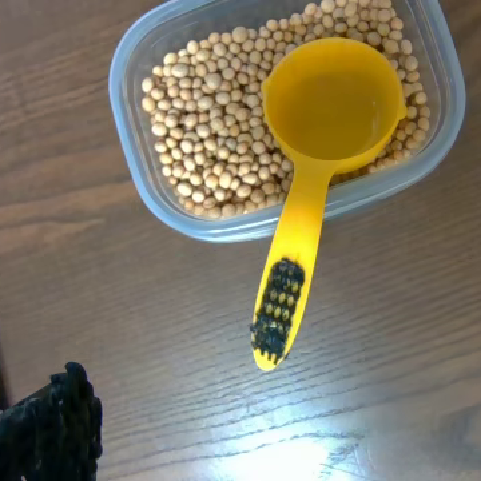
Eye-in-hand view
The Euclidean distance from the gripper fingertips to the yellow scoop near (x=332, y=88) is 164 mm.
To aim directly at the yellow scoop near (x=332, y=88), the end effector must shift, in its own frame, up.
